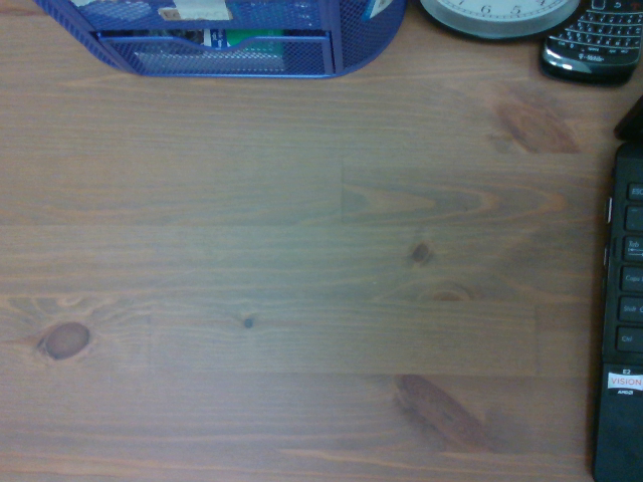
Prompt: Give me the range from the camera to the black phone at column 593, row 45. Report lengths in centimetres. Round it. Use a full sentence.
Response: Measured from the camera, the black phone at column 593, row 45 is 36 cm away.

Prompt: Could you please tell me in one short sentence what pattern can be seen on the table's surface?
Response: The table's surface shows wood grain with several dark knots.

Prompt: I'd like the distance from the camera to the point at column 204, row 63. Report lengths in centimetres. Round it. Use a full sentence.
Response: In this image, the depth of the point at column 204, row 63 is roughly 37 cm.

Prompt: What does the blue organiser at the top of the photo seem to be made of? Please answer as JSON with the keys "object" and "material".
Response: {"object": "blue organiser", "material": "metal mesh"}

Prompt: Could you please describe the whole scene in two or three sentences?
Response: The photo looks down on a mostly empty tabletop with a few objects around its edges. A blue desk organiser, part of a round dial with numbers, and a black phone with a keypad are along the top. Part of a black laptop is visible on the right.

